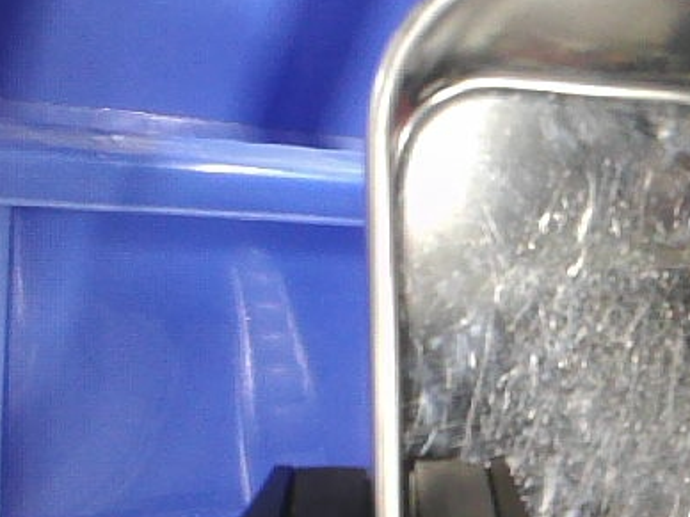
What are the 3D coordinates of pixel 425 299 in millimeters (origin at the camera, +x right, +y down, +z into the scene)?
(13, 7, 139)

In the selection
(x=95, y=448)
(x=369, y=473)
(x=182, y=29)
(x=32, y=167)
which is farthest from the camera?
(x=182, y=29)

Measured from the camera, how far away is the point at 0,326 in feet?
0.833

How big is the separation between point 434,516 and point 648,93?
93 millimetres

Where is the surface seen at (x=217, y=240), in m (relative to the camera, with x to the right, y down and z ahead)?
(-0.038, -0.005, 0.259)

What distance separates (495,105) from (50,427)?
19.7 cm

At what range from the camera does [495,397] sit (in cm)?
13.8

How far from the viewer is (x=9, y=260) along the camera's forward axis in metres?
0.245

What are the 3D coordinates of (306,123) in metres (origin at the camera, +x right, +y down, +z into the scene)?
(-0.026, -0.089, 0.582)

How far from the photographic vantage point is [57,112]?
52.8cm

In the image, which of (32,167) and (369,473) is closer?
(369,473)

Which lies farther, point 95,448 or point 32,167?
point 95,448

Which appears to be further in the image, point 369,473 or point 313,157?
point 313,157

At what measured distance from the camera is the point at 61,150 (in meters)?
0.226

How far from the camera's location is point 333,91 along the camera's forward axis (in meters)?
0.574

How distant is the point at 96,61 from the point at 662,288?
44.1 centimetres

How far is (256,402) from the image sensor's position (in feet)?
0.992

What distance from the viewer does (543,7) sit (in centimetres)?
13.4

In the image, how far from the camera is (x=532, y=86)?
0.491ft

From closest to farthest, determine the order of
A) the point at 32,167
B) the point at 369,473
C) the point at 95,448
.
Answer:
the point at 369,473 → the point at 32,167 → the point at 95,448

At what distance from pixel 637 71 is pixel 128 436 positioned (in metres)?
0.209

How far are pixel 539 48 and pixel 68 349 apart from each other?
0.179m

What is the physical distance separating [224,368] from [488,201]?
16.4cm
